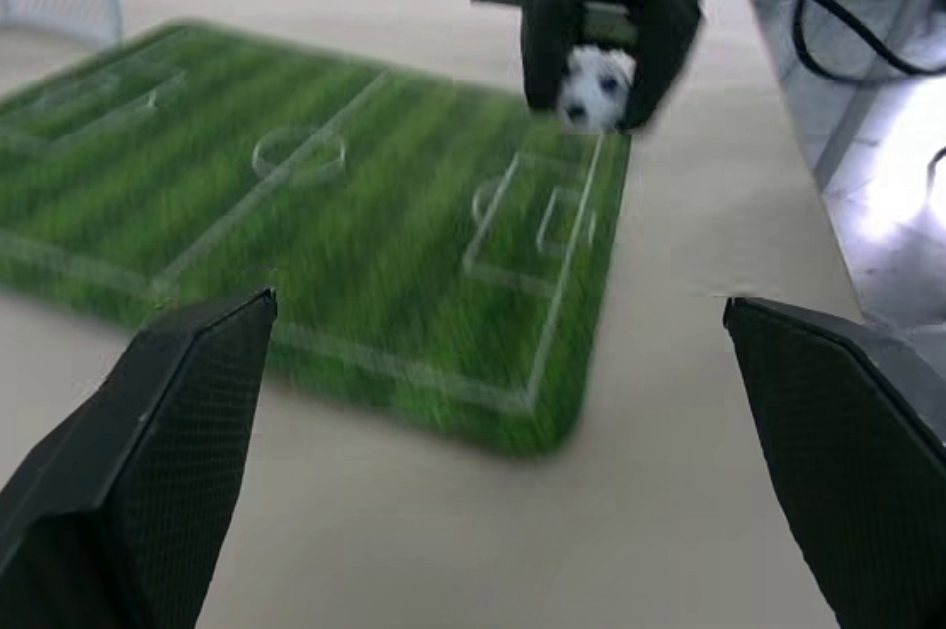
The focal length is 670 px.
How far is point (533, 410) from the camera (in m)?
0.164
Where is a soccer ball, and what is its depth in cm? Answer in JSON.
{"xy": [594, 92], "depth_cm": 19.2}
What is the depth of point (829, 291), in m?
0.223
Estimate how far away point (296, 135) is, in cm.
26.7
